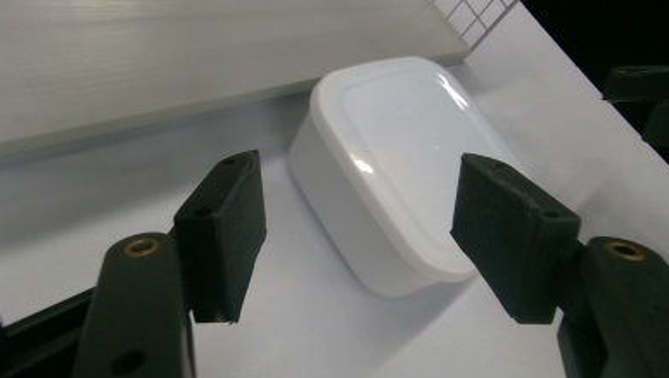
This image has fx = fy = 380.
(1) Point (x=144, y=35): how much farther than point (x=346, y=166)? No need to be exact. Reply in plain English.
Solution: With point (x=346, y=166) set to zero depth, point (x=144, y=35) sits at 4 cm.
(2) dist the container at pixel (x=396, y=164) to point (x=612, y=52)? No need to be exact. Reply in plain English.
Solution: From the container at pixel (x=396, y=164) to point (x=612, y=52) it is 59 cm.
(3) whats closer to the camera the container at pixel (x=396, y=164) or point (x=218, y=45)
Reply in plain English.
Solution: Of the container at pixel (x=396, y=164) and point (x=218, y=45), the one in front from the camera's view is the container at pixel (x=396, y=164).
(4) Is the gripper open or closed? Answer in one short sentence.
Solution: The gripper is open.
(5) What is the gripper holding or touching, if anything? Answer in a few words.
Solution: Nothing
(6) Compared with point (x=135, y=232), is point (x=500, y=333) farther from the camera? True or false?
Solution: true
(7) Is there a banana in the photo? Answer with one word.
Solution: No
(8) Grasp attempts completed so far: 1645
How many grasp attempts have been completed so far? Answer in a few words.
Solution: 1645 grasp attempts
